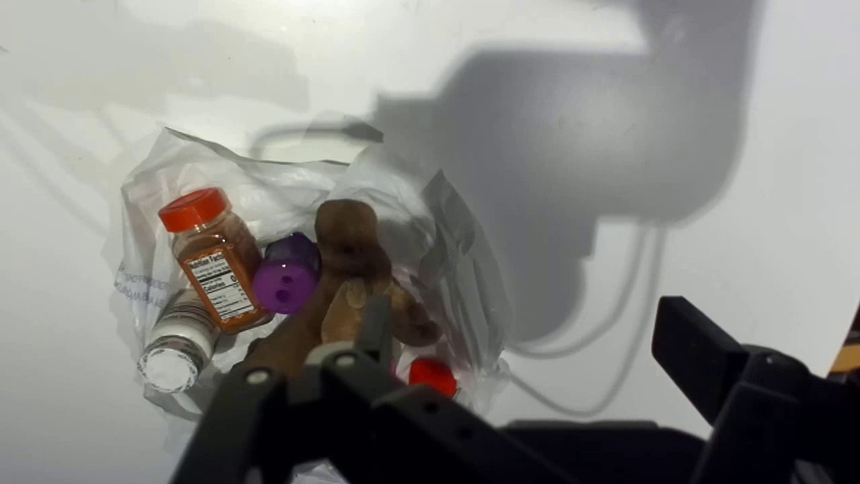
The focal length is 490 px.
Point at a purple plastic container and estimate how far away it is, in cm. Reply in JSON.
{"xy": [288, 275], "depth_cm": 34.9}
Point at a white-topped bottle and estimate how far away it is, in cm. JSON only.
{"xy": [181, 345], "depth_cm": 34.0}
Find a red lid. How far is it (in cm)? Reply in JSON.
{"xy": [195, 208], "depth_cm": 34.0}
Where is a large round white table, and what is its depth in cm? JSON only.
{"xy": [806, 201], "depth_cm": 43.6}
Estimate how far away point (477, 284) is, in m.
0.376
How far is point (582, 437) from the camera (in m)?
0.092
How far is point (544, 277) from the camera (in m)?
0.443
